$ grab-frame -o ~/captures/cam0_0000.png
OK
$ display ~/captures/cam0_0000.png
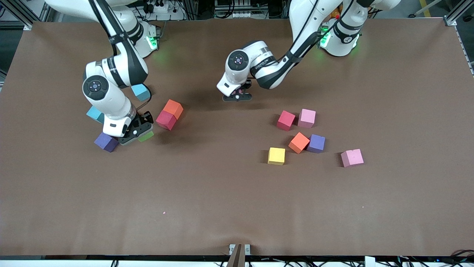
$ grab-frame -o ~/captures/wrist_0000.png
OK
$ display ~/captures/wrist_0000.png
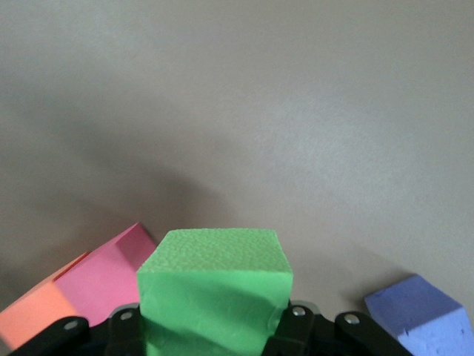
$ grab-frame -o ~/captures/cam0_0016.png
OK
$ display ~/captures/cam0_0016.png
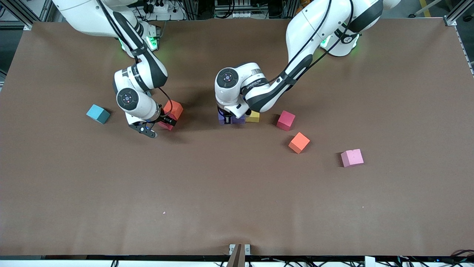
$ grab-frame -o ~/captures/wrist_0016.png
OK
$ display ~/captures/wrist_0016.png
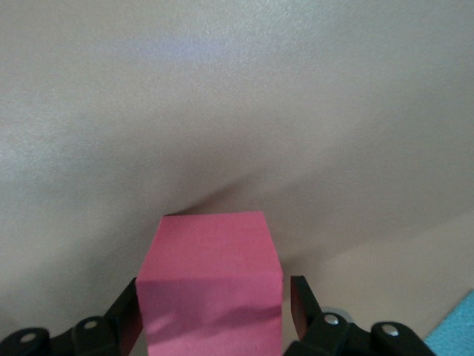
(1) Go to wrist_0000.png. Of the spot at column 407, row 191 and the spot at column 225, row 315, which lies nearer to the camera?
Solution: the spot at column 225, row 315
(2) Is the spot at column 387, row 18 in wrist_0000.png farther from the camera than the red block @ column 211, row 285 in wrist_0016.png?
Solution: yes
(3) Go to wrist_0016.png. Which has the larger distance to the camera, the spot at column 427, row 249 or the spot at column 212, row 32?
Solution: the spot at column 427, row 249
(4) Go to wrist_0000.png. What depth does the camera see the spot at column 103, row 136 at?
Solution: ~26.6 cm
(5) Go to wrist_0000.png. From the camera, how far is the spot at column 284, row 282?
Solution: ~11.2 cm
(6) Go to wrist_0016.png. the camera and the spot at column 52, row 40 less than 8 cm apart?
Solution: no
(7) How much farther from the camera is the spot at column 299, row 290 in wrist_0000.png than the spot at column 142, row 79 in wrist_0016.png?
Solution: 14.9 cm
